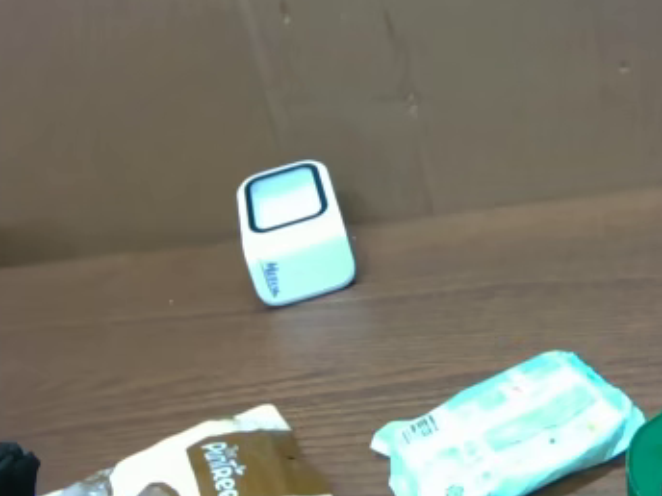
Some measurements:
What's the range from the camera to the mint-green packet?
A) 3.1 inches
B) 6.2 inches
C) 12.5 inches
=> C) 12.5 inches
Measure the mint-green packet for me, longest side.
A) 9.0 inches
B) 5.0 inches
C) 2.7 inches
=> B) 5.0 inches
